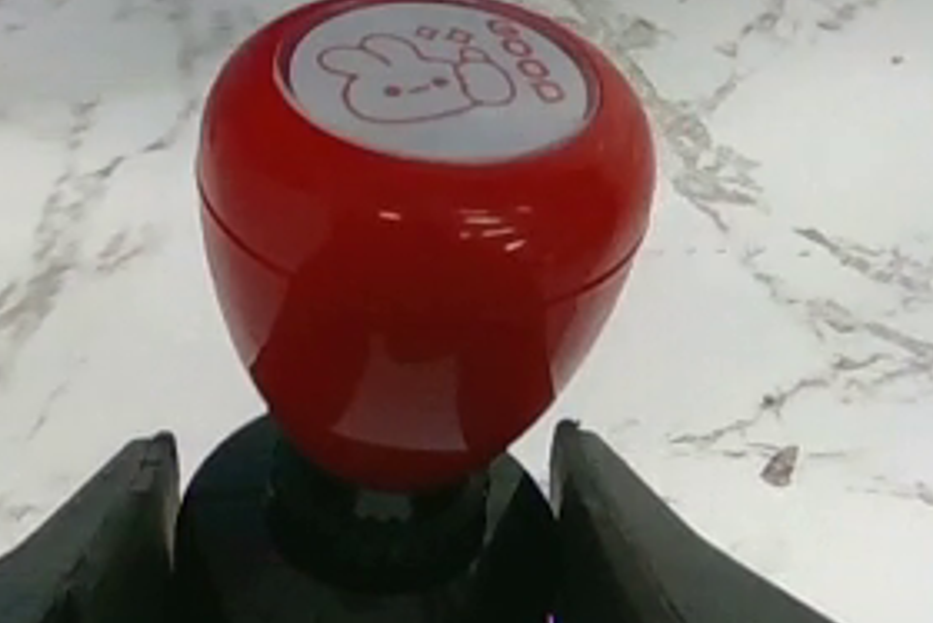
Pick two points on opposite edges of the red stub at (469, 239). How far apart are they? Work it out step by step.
Real size ≈ 3.3 cm
Opposite edges: (208, 239), (641, 239)
Size in pixels = 641 − 208 = 433 px
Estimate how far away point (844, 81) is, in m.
0.211
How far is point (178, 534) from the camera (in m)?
0.131
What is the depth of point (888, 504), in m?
0.256
